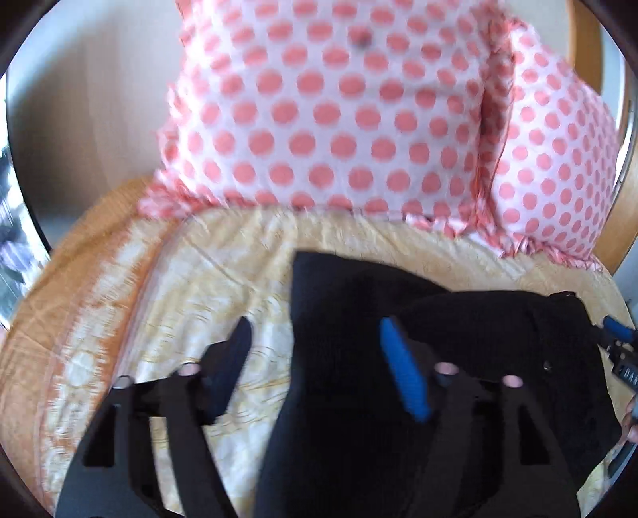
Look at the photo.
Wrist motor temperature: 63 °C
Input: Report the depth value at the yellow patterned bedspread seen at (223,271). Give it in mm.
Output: 211 millimetres
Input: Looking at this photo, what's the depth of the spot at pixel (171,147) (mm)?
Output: 285 millimetres
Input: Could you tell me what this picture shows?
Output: A robot gripper reaches toward a dark piece of clothing lying on a patterned yellow and orange cover, with pink polka-dot ruffled pillows behind it.
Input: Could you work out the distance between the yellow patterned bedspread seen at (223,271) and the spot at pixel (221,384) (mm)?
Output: 153 millimetres
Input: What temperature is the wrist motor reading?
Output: 63 °C
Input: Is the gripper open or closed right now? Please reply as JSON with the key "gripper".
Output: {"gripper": "open"}
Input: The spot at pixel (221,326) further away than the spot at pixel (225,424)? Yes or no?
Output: yes
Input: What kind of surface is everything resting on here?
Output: Everything is resting on what looks like a bed with a patterned cover.
